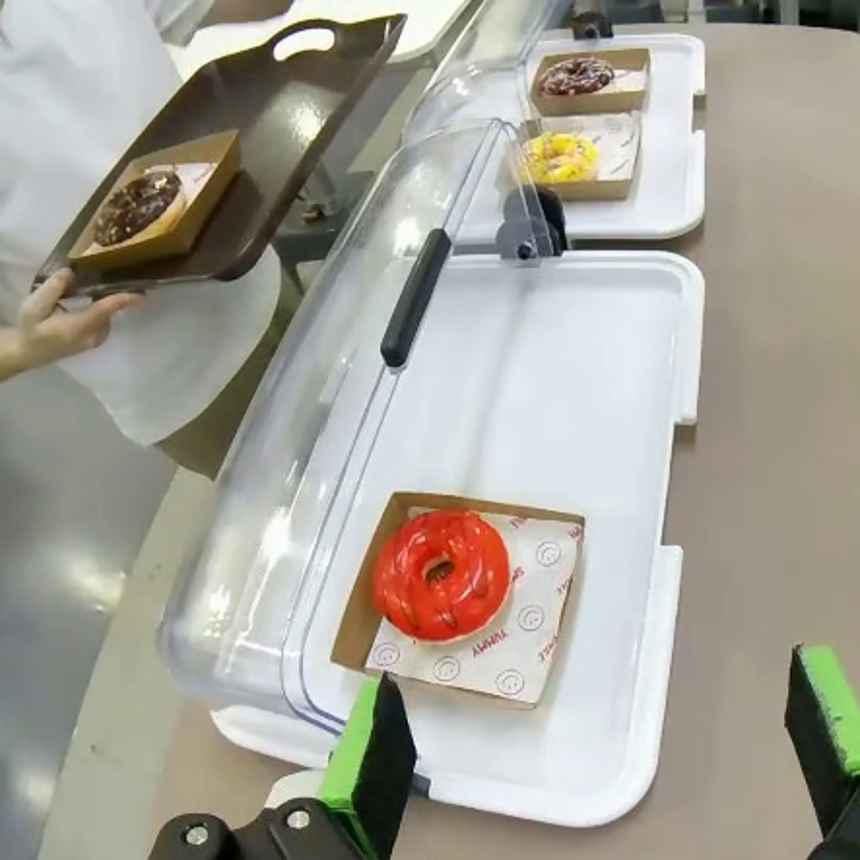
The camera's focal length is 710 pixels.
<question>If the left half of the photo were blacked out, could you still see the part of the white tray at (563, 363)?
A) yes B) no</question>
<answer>A)</answer>
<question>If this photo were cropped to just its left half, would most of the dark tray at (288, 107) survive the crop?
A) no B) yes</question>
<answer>B)</answer>
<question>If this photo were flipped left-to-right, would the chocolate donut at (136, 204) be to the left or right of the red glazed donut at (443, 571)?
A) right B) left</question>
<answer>A)</answer>
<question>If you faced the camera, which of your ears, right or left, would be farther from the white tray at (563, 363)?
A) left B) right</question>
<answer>B)</answer>
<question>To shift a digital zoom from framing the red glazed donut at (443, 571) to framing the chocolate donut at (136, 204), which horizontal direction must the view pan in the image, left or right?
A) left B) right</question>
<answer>A)</answer>
